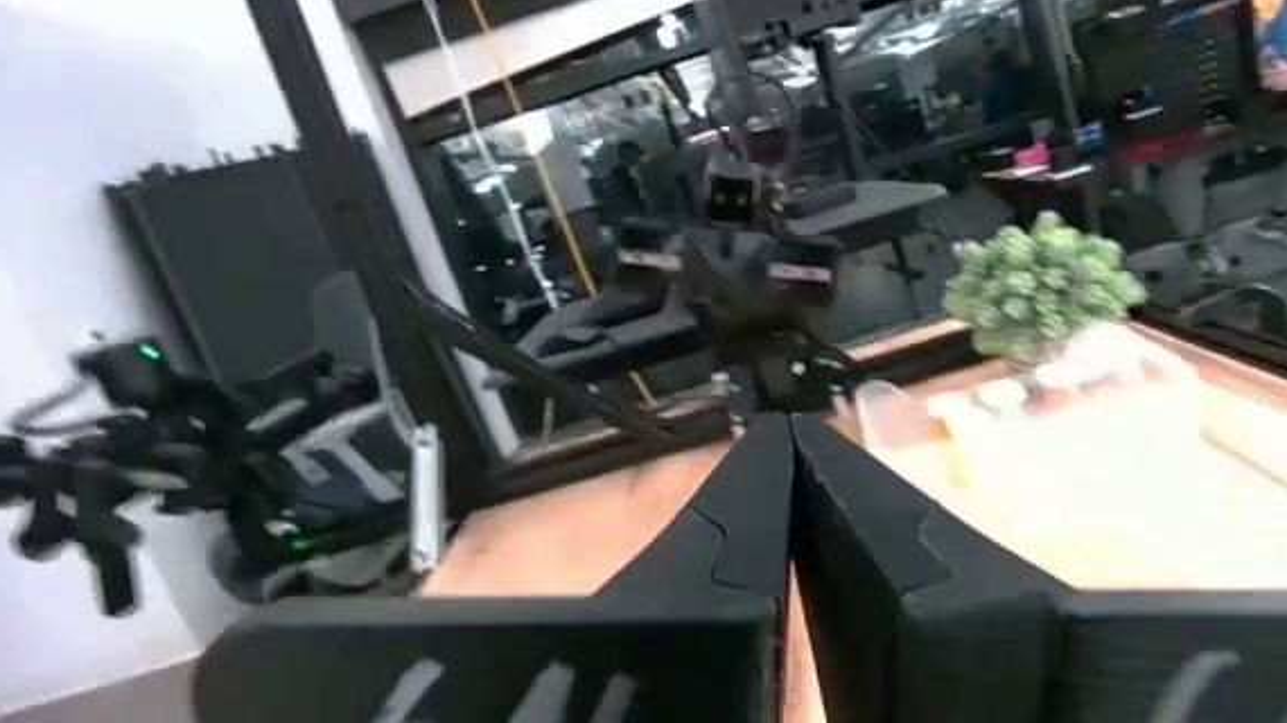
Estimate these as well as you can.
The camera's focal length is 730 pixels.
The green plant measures 13.8 cm across.
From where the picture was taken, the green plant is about 58.9 cm away.
